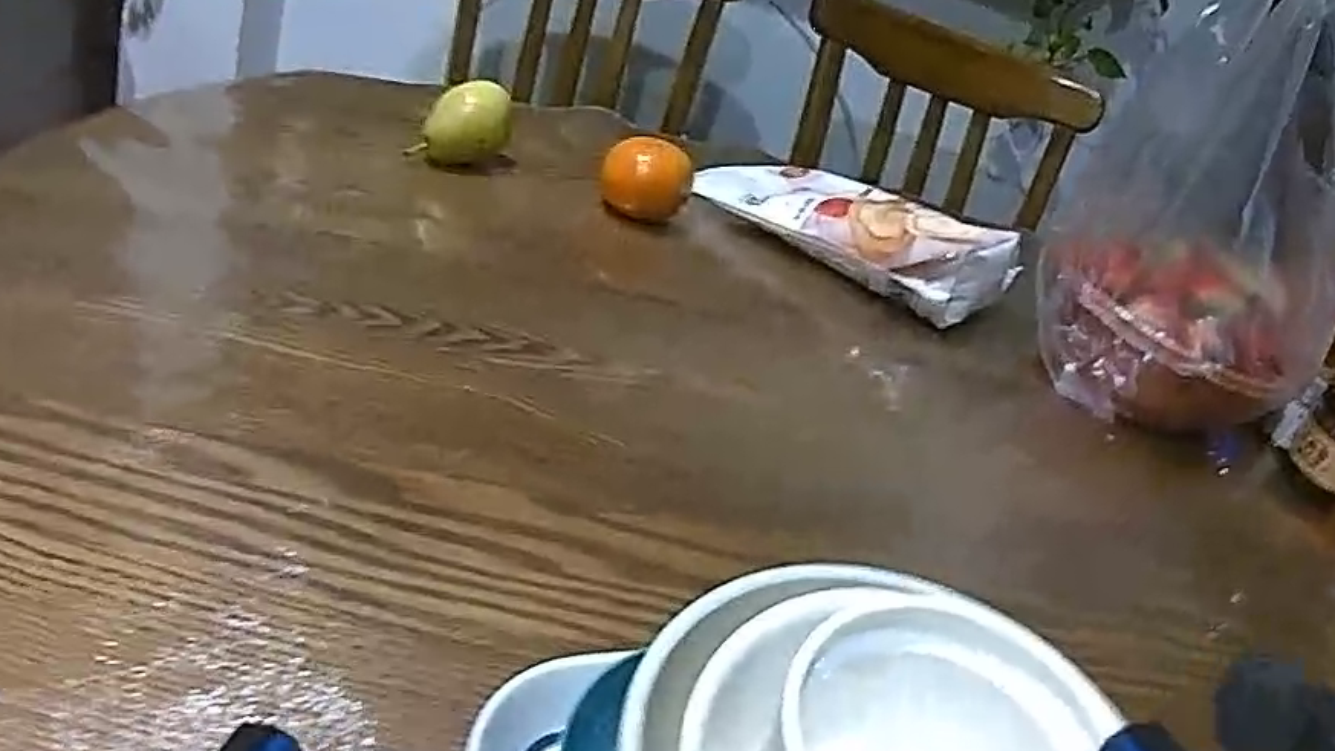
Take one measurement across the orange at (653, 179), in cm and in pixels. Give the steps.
Actual span ≈ 5.9 cm
Edge pixels: (601, 166), (690, 188)
Apparent span = sqrt((690 - 601)^2 + (188 - 166)^2) = 92 px
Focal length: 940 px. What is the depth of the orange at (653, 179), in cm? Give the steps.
Depth = focal length * actual span / apparent span = 940 * 5.9 / 92 = 60.3 cm
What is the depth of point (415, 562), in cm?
30.5
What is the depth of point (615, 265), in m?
0.540
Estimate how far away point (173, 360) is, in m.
0.351
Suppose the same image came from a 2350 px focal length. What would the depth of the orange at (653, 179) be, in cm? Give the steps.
Depth = focal length * actual span / apparent span = 2350 * 5.9 / 92 = 150.7 cm
